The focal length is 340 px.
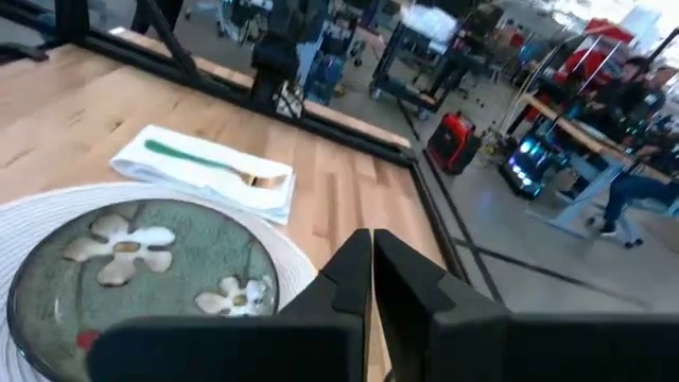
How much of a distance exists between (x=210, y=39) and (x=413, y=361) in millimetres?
3989

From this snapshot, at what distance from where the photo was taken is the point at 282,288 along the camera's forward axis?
0.39 meters

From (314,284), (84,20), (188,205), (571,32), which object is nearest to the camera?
(314,284)

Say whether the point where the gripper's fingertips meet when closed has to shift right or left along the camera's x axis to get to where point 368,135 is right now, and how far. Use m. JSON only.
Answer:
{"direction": "right", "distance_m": 0.062}

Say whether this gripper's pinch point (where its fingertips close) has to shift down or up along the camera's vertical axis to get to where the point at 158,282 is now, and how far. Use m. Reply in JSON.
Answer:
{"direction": "down", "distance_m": 0.067}

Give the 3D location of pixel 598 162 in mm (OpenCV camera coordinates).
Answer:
(2420, -273, 3185)

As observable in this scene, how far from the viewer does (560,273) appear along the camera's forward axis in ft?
8.48

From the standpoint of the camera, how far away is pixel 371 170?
73.8 cm

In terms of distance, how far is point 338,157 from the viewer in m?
0.72

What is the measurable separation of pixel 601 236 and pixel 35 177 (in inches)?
176.83

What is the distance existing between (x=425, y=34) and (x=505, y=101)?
4.171 feet

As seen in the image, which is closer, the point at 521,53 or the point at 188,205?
the point at 188,205

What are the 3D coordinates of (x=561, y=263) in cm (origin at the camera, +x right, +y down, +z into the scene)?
(177.3, 56.9, 272.7)

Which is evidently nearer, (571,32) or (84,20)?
(84,20)

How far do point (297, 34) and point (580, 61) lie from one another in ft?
14.54

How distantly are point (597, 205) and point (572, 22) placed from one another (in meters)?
2.03

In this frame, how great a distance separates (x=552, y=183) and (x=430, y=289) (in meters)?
4.25

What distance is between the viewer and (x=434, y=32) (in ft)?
12.92

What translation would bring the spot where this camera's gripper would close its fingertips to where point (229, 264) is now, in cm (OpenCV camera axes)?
(-12.8, 5.9, 26.0)

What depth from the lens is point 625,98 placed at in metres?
3.40

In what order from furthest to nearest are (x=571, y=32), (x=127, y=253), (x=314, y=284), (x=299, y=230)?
(x=571, y=32) → (x=299, y=230) → (x=127, y=253) → (x=314, y=284)

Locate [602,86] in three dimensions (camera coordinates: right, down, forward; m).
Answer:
(2.756, -1.108, 3.581)

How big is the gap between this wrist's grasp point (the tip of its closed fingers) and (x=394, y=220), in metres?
0.51

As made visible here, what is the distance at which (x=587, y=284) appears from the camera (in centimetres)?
259.2

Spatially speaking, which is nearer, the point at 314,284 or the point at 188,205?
the point at 314,284

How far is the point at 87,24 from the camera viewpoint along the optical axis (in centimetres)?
67.0

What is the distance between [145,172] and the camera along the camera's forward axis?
1.440ft
